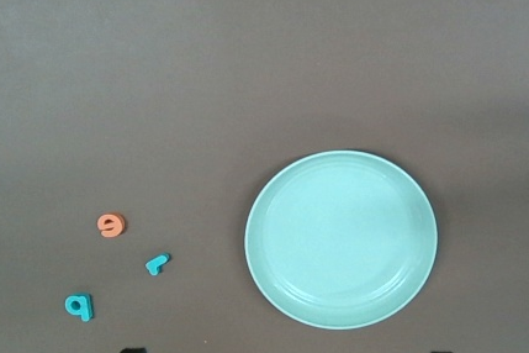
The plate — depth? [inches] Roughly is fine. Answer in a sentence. I'd say 20 inches.
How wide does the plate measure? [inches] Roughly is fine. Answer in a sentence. My estimate is 8 inches.
